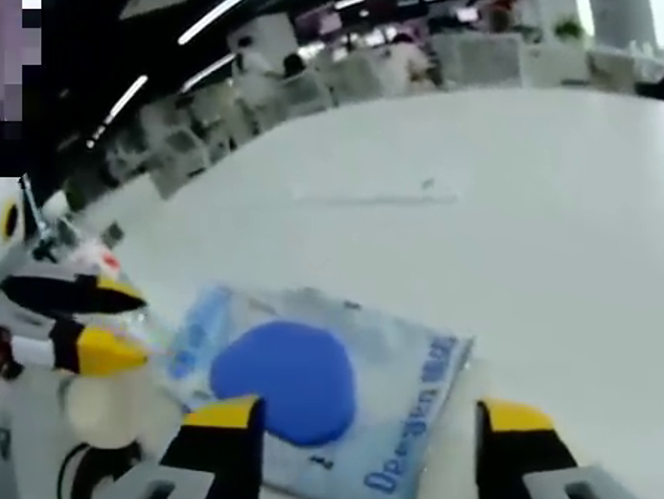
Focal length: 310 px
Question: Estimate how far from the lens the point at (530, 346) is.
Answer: Around 5.7 inches.

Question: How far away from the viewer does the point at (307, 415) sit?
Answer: Around 5.9 inches.

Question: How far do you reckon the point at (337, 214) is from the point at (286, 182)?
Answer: Around 7.3 inches.

